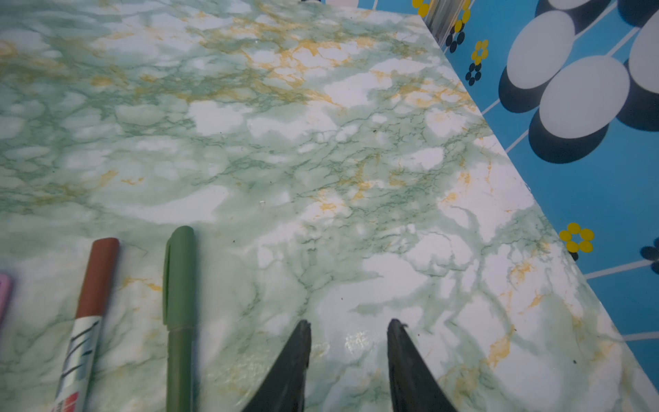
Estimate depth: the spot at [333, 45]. 0.306 meters
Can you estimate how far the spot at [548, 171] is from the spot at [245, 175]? 0.339 meters
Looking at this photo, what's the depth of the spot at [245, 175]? 0.190 meters
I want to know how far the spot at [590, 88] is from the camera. 0.245 meters
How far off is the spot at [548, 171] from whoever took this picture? 0.276 meters
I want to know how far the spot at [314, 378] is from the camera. 0.137 meters
